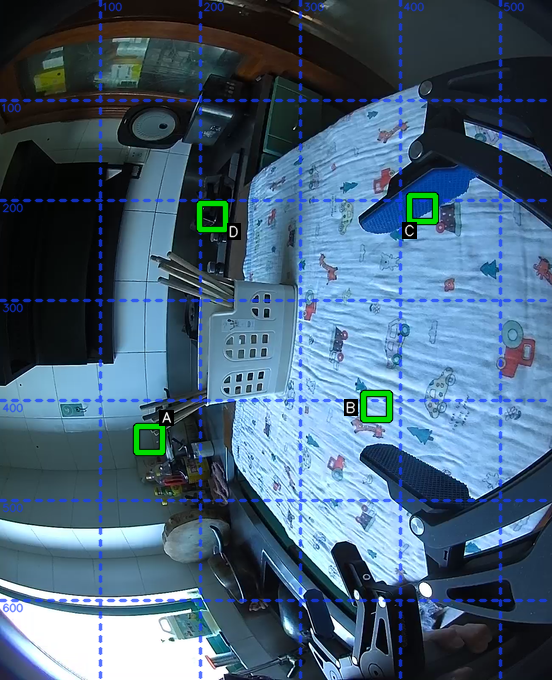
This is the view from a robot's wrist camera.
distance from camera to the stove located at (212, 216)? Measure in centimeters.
84.4
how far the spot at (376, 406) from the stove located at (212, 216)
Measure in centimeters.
85.6
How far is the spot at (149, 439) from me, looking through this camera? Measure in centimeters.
116.4
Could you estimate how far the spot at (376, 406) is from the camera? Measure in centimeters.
28.4
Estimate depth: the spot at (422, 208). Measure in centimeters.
7.7
